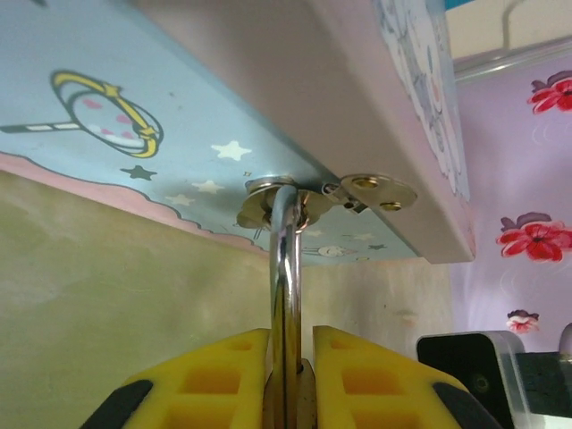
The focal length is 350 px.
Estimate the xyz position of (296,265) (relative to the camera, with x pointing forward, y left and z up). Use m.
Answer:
(0.068, -0.002, -0.010)

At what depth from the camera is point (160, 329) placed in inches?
3.93

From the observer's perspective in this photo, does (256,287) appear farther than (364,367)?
Yes

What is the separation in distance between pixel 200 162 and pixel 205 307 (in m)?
0.064

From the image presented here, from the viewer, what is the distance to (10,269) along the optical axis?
7.1cm

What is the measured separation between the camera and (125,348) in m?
0.090

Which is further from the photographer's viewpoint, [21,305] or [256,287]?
[256,287]

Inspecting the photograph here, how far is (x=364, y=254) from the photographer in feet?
0.446

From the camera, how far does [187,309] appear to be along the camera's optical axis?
0.357ft

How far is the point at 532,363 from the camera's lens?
140 mm

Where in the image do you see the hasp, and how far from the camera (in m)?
(251, 212), 0.081 m

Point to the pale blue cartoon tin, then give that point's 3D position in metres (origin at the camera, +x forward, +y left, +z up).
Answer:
(133, 97), at (0.049, 0.021, 0.016)

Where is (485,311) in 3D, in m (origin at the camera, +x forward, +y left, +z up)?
(0.593, -0.340, -0.165)

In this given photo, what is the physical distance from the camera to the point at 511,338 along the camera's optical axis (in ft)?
0.496

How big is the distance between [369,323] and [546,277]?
0.488 metres

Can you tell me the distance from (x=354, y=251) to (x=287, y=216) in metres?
0.071

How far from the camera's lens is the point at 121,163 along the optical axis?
0.068 meters

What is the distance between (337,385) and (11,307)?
67mm

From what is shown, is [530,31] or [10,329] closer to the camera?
[10,329]
